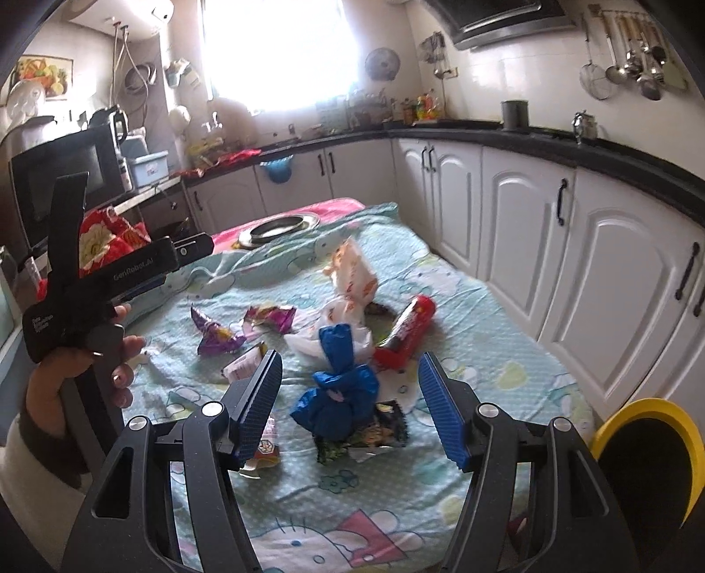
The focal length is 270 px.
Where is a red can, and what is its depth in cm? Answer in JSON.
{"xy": [412, 323], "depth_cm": 27.0}
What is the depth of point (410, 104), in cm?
168.5
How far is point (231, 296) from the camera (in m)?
0.390
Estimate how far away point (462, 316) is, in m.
0.295
